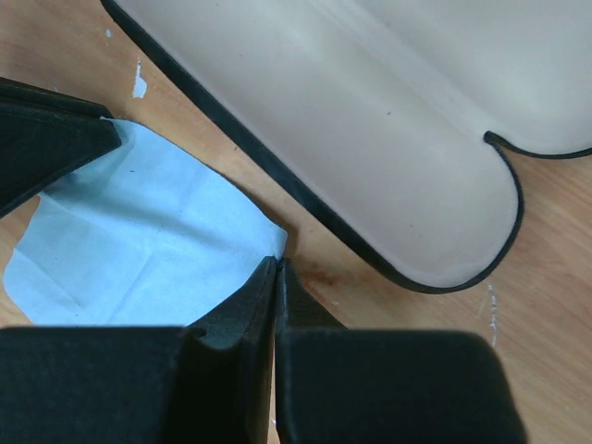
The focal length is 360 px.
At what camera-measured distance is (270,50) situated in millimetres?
143

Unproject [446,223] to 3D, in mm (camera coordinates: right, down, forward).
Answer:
(57, 1, 133)

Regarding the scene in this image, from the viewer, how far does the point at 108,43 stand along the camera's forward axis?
16.3 cm

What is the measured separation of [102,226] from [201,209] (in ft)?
0.181

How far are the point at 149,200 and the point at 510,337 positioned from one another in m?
0.160

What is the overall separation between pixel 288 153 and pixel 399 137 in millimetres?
44

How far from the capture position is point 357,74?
0.445ft

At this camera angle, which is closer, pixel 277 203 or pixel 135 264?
pixel 277 203

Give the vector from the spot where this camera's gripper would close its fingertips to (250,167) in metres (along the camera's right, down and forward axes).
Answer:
(-0.012, -0.041, 0.003)

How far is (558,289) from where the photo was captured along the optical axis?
12.6cm

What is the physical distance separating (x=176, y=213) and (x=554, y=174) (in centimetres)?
14.9

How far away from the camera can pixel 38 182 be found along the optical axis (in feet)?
0.486

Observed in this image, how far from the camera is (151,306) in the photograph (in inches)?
6.92

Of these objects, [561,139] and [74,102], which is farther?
[74,102]

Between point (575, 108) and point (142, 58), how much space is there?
0.170 meters

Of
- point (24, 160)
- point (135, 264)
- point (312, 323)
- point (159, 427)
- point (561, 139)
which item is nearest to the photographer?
point (159, 427)

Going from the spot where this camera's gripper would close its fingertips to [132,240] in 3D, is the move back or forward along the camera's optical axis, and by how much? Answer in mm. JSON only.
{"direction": "forward", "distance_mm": 22}

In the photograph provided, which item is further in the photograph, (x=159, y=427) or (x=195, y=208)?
(x=195, y=208)

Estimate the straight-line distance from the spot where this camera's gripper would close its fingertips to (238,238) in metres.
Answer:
0.022

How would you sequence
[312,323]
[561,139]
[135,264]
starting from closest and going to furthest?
[312,323] < [561,139] < [135,264]

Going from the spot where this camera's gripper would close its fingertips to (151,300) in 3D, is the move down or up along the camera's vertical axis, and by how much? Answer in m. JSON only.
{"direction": "down", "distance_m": 0.020}

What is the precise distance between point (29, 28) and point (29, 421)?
212mm

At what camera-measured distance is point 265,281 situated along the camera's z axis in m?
0.113

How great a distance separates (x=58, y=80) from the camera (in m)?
0.173

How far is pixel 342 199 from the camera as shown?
5.63 inches

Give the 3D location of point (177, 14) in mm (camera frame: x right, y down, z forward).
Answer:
(-50, -88, 152)

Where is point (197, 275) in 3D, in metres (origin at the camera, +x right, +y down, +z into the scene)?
(-0.044, 0.025, 0.165)
